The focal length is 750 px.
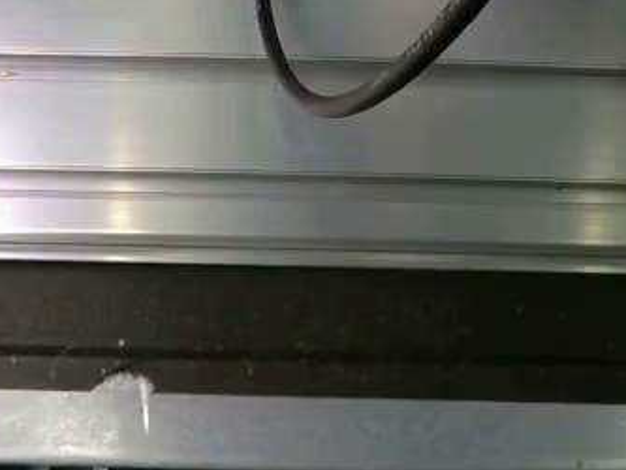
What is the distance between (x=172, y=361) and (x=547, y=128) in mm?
221

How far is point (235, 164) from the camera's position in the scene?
25.9cm

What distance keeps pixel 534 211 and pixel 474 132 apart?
0.034m

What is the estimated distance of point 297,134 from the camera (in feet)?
0.857

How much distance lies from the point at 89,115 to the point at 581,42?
173 mm

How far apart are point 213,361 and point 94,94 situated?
212 mm

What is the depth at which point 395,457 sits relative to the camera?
68mm

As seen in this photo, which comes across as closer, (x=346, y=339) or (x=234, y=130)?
(x=346, y=339)

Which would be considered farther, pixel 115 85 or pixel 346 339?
pixel 115 85

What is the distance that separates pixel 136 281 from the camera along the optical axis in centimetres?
6.9

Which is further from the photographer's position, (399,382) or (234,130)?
(234,130)

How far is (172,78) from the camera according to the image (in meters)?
0.262

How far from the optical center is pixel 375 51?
0.265 meters

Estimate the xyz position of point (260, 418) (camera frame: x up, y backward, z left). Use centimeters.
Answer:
(-1.7, -6.8, 0.5)

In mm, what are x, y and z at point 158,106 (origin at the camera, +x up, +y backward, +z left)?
(44, -261, 53)

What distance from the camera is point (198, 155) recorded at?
259 millimetres

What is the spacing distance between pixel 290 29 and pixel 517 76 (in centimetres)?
8.1

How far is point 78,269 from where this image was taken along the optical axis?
2.72 inches

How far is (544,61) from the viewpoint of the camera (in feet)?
0.869

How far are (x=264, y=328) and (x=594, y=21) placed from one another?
0.782 feet

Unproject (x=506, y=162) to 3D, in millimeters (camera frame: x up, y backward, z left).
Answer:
(24, -260, -67)
